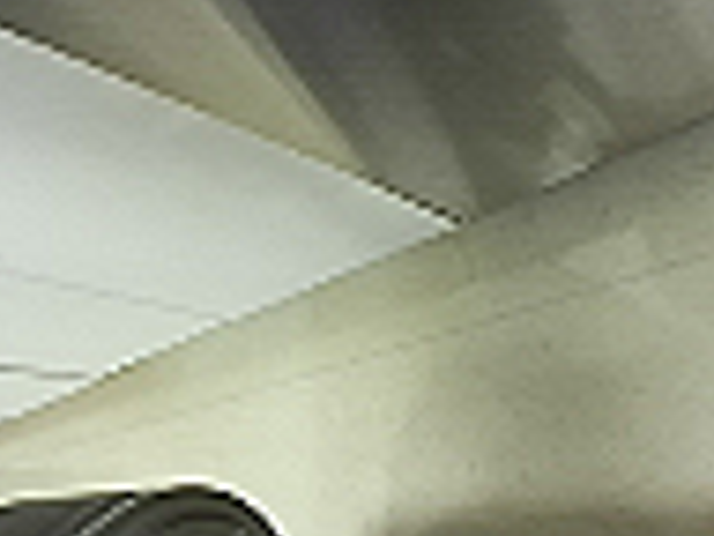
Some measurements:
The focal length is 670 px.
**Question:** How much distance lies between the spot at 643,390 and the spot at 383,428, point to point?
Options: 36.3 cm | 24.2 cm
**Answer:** 36.3 cm

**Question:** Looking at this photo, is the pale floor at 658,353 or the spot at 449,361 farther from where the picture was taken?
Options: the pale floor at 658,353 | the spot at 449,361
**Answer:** the spot at 449,361

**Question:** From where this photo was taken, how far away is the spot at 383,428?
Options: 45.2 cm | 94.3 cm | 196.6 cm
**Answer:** 94.3 cm

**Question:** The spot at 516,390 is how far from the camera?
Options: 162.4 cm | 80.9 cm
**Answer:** 80.9 cm

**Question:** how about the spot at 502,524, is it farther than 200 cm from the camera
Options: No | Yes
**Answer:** No

